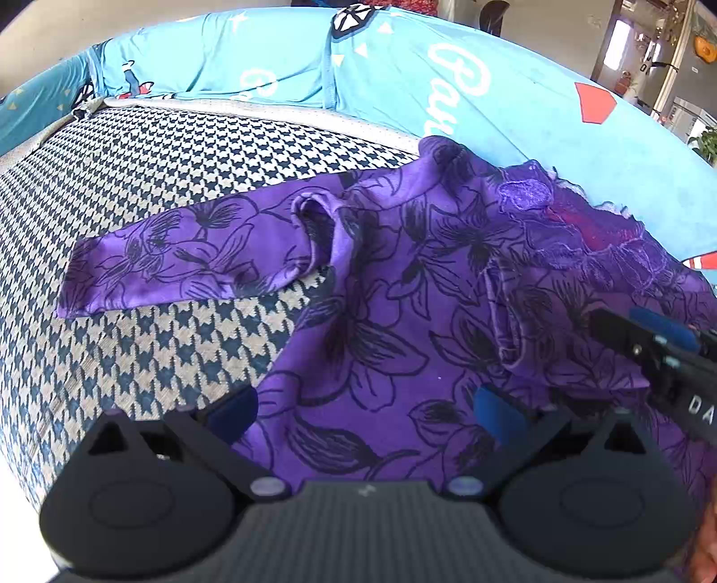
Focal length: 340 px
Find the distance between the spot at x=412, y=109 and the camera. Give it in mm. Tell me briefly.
Looking through the camera, the spot at x=412, y=109 is about 365 mm away.
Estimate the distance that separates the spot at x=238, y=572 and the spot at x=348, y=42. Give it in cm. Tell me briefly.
The spot at x=348, y=42 lies at a distance from the spot at x=238, y=572 of about 49.2 cm.
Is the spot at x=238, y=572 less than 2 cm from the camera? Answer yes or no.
no
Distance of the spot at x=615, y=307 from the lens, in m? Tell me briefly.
Seen from the camera, the spot at x=615, y=307 lies at a depth of 0.234 m.
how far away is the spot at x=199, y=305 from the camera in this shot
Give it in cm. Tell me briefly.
The spot at x=199, y=305 sits 23.0 cm from the camera.
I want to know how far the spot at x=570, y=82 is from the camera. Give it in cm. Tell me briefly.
From where the picture was taken, the spot at x=570, y=82 is about 27.7 cm away.
